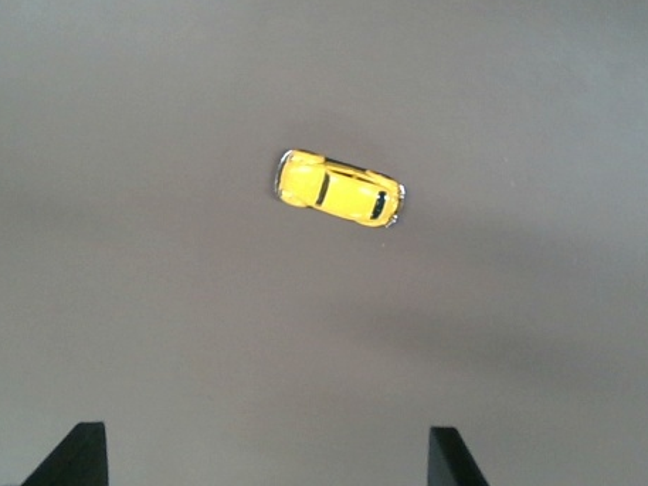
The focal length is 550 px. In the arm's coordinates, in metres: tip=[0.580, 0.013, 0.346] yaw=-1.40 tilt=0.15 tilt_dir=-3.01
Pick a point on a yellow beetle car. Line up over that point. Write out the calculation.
Yellow beetle car: pixel (312, 180)
Spot straight below the gripper: (294, 207)
Error right in the image ≈ 0.016 m
Error up in the image ≈ 0.027 m
Image right, in the arm's axes = (cos(yaw), sin(yaw)) = (cos(-1.40), sin(-1.40)) = (0.170, -0.985)
Image up, in the arm's axes = (-sin(yaw), cos(yaw)) = (0.985, 0.170)
Move = error right × image right + error up × image up = 0.016 × (0.170, -0.985) + 0.027 × (0.985, 0.170) = (0.029, -0.011) m
New position = tip + move = (0.580, 0.013) + (0.029, -0.011) = (0.609, 0.002) m
Distance to move = √(0.029² + (-0.011)²) = 0.031 m
Lined up before the move (within 0.02 m)? 0.031 ≥ 0.02, so no
